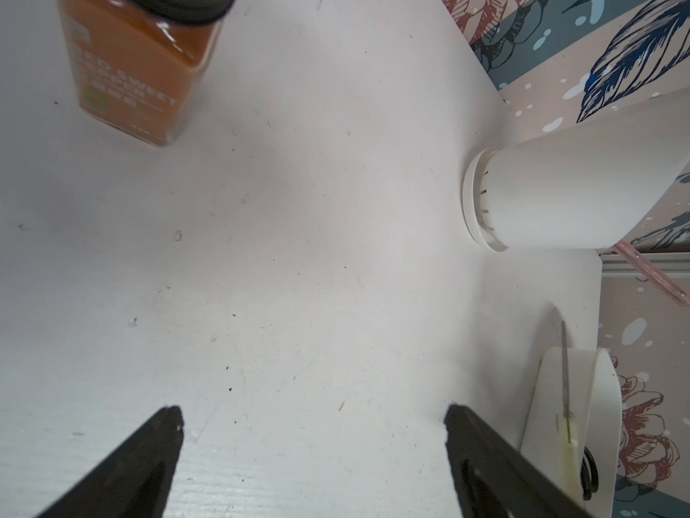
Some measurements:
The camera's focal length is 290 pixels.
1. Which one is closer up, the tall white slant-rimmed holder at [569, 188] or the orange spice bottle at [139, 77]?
The orange spice bottle
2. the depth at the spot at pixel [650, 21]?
14.8in
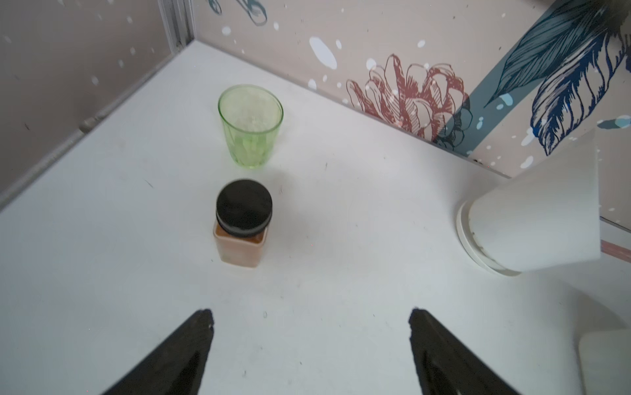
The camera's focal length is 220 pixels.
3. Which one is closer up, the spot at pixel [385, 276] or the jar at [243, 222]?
The jar at [243, 222]
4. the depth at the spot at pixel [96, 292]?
8.0in
